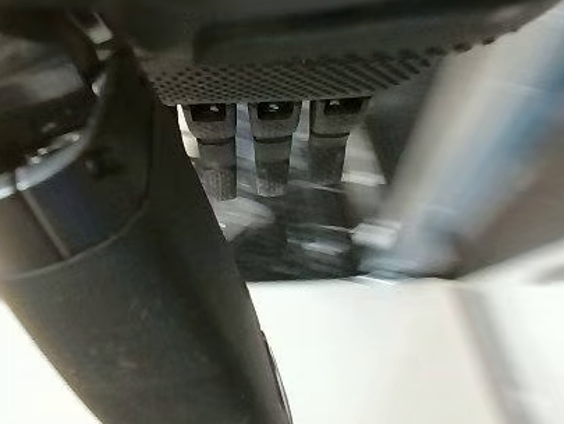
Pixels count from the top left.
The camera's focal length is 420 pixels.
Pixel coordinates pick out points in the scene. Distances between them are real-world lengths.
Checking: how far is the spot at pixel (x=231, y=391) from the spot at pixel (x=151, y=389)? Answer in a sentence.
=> Measured in 3D, the distance from the spot at pixel (x=231, y=391) to the spot at pixel (x=151, y=389) is 15 millimetres.
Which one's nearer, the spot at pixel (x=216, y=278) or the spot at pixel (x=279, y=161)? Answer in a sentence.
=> Comparing how far the spot at pixel (x=216, y=278) and the spot at pixel (x=279, y=161) are from the camera, the nearer is the spot at pixel (x=216, y=278).
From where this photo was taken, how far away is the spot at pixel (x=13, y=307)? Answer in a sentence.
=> Measured from the camera, the spot at pixel (x=13, y=307) is 55 millimetres away.
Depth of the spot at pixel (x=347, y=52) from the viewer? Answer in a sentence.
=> The camera's distance to the spot at pixel (x=347, y=52) comes out to 63 millimetres.
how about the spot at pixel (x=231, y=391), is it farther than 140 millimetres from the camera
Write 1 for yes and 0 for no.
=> 0
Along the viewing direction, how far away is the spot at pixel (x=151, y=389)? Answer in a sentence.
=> From the look of it, the spot at pixel (x=151, y=389) is 64 millimetres from the camera.
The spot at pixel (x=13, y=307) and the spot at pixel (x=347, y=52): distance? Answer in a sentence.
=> The segment joining the spot at pixel (x=13, y=307) and the spot at pixel (x=347, y=52) has a length of 59 millimetres.
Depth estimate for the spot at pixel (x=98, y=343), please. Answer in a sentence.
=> The distance from the camera to the spot at pixel (x=98, y=343) is 57 millimetres.
